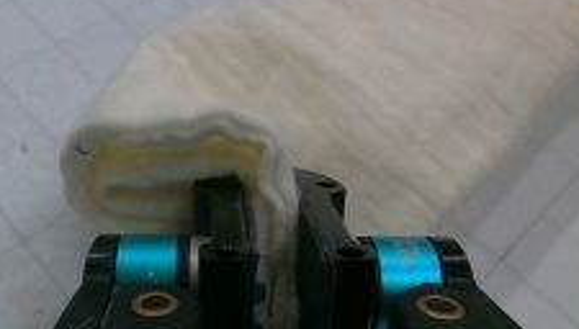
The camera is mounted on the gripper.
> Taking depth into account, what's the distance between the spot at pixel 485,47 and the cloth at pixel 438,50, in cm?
It comes to 2.2 cm.
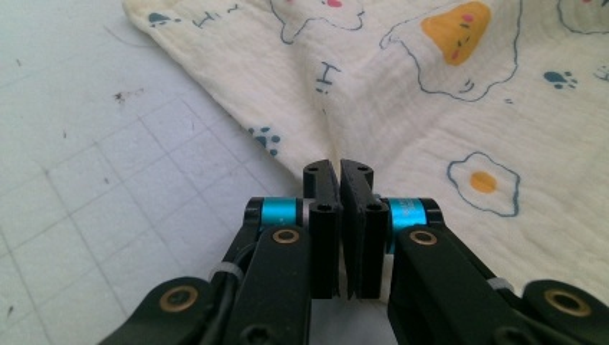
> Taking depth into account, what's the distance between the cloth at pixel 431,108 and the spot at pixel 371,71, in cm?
It comes to 3.5 cm.
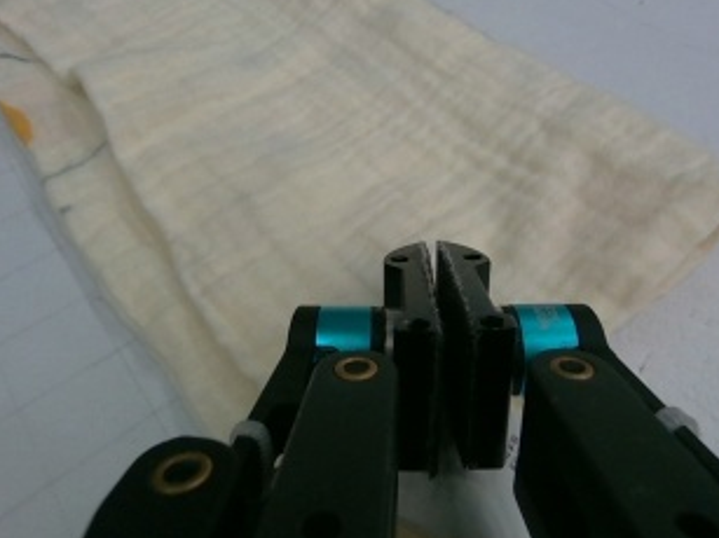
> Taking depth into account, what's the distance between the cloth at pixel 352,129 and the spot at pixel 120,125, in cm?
It comes to 7.8 cm.
